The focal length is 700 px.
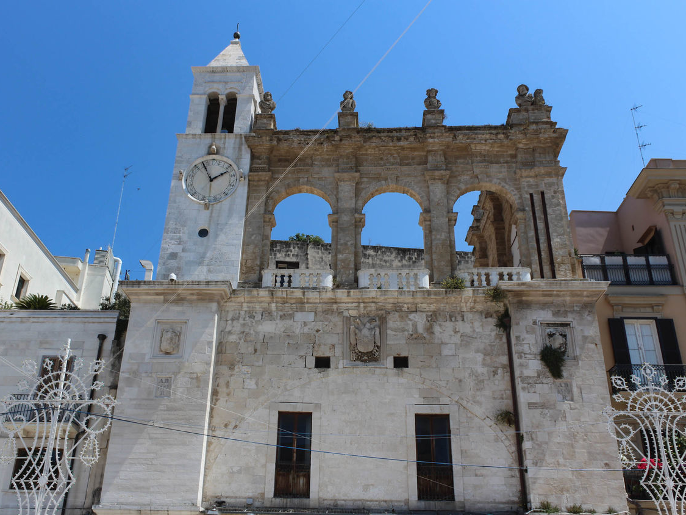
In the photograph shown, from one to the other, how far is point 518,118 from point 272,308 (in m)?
9.29

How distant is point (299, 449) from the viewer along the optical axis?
640 inches

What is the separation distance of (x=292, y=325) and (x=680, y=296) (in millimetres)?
10938

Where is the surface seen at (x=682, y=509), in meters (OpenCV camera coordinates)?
(6.58, 4.89, 13.51)

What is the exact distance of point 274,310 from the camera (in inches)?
698

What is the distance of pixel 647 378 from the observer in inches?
574

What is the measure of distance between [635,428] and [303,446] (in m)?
8.55

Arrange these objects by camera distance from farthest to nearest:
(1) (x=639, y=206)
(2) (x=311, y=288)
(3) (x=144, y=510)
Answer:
(1) (x=639, y=206) > (2) (x=311, y=288) > (3) (x=144, y=510)

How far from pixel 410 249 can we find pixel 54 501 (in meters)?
18.0

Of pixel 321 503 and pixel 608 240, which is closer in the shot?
pixel 321 503

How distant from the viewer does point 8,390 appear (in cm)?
1757

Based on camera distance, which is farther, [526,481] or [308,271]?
[308,271]

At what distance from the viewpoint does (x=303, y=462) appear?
16.2 metres

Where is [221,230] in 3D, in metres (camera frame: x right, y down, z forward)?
(-3.38, -0.76, 19.44)

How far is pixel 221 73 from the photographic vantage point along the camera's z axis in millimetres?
21908

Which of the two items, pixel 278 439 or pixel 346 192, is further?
pixel 346 192

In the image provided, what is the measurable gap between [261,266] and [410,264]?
35.5 ft

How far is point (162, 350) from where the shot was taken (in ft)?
55.2

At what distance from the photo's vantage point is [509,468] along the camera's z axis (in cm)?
1587

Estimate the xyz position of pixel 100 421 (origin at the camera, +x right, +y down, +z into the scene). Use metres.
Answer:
(-5.76, 3.89, 16.56)

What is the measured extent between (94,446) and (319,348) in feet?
19.4

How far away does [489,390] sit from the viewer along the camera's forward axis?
656 inches

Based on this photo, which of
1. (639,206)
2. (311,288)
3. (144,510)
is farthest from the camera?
(639,206)
